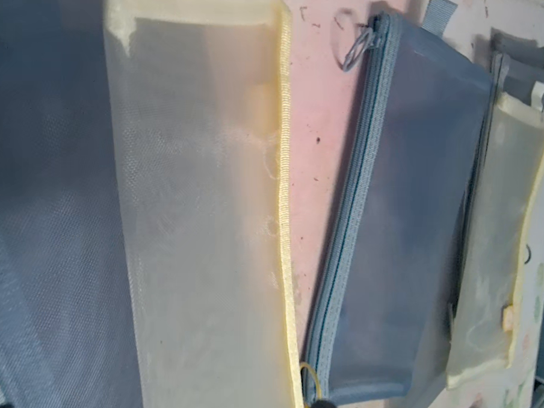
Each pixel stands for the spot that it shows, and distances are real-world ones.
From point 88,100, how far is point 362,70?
181mm

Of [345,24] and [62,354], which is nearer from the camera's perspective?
[62,354]

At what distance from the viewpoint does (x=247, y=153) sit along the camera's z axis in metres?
0.192

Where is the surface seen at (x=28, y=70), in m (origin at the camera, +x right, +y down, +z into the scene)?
(-0.075, -0.039, 0.109)

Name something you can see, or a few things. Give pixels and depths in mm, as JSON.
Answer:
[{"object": "blue pouch", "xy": [5, 142], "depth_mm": 105}, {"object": "yellow-edged pouch", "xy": [198, 198], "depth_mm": 169}]

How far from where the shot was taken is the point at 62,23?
0.381ft

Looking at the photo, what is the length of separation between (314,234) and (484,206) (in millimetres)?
187

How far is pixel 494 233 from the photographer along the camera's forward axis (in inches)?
15.75

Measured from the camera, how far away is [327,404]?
9.7 centimetres

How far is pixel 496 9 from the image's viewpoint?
0.390 m

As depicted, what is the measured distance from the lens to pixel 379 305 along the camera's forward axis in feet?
1.040

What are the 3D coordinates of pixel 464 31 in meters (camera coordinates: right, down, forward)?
(0.139, -0.125, 0.353)

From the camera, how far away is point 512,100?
0.372 meters

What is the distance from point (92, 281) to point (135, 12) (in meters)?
0.090

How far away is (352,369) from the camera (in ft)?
0.975

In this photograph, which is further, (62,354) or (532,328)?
(532,328)

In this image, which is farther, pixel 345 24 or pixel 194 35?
pixel 345 24

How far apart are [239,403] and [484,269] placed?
0.264 meters
